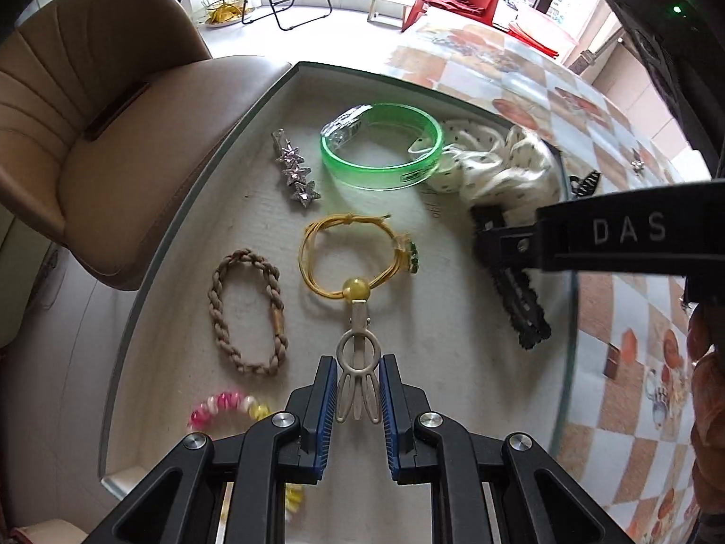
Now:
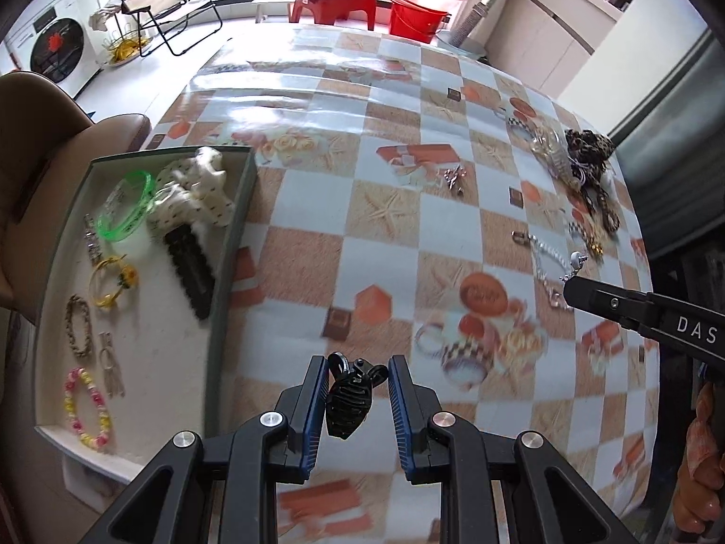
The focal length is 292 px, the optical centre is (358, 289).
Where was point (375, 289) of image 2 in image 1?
[630, 332]
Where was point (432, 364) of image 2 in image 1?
[649, 405]
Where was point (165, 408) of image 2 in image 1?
hidden
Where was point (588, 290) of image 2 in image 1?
moved
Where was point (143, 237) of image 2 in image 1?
[410, 200]
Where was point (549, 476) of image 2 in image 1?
on the gripper
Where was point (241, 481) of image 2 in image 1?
on the gripper
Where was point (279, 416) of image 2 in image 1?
on the gripper
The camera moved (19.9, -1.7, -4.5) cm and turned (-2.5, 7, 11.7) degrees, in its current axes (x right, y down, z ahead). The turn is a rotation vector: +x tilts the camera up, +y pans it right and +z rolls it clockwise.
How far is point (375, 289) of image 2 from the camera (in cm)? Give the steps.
Match in image 1: (630, 332)
Lens distortion: too large to triangulate
Depth by eye ~ 23.7 cm
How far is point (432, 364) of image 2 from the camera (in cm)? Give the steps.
Match in image 1: (649, 405)
Lens distortion: too large to triangulate
Depth by eye ~ 22.6 cm
